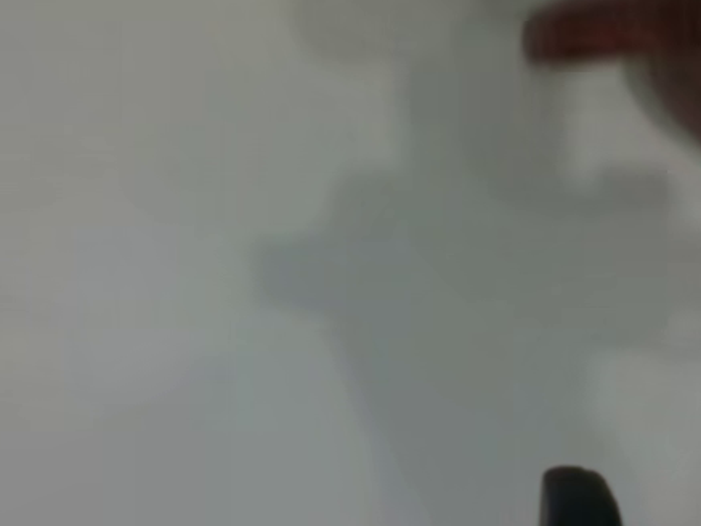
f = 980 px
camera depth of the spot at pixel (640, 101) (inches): 12.4
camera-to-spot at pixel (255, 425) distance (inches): 13.7
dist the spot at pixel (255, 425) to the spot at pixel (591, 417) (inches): 4.6
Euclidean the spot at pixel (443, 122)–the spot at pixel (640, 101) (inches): 2.5
